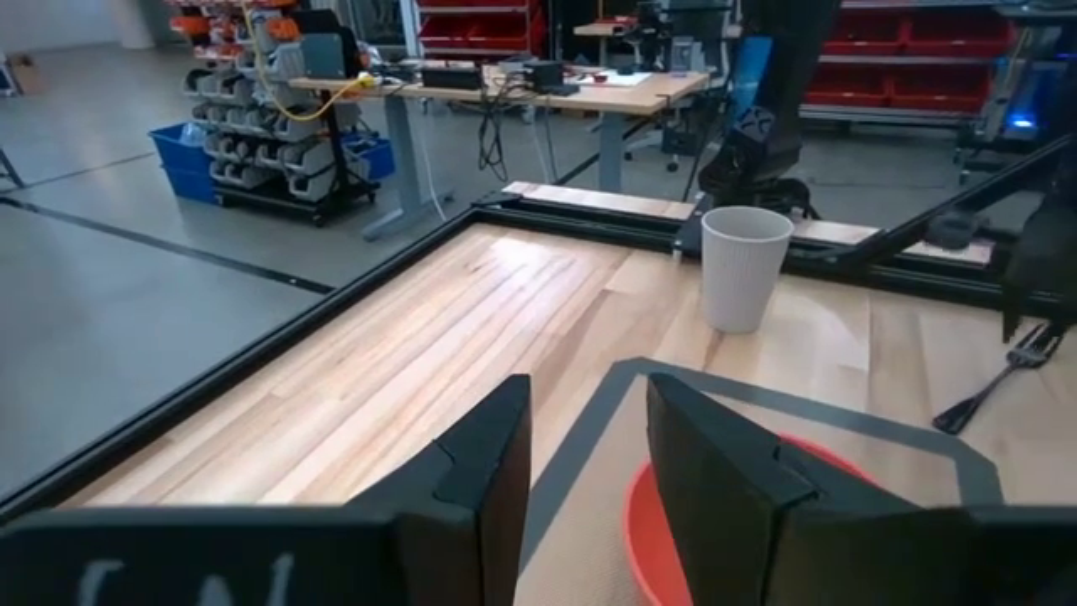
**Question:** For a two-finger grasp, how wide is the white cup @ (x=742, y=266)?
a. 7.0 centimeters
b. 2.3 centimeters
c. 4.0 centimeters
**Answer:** a. 7.0 centimeters

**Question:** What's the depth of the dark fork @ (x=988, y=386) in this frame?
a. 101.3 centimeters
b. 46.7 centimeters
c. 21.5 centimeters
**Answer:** b. 46.7 centimeters

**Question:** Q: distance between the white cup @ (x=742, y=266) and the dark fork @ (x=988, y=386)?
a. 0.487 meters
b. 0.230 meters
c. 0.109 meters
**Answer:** b. 0.230 meters

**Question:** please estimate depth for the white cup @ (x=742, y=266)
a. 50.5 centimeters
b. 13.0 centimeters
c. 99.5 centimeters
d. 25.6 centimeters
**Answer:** a. 50.5 centimeters

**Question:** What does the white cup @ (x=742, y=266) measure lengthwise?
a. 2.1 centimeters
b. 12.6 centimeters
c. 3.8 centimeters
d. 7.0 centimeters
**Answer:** b. 12.6 centimeters

